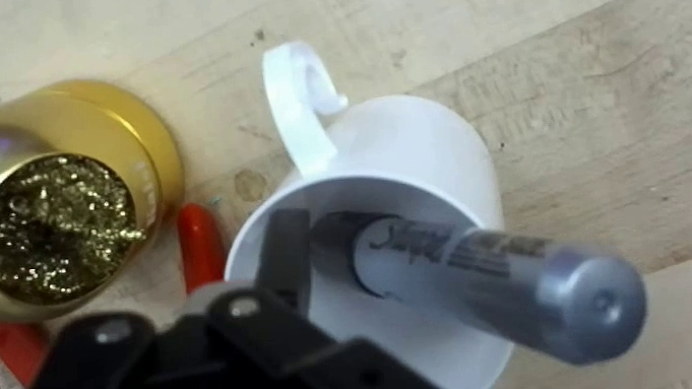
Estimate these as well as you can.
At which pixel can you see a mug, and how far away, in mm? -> (420, 136), 206 millimeters
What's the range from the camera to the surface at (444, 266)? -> 157 millimeters
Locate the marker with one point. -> (484, 282)
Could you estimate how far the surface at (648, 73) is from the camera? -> 233 millimeters
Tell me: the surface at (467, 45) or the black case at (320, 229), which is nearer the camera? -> no black case in this image
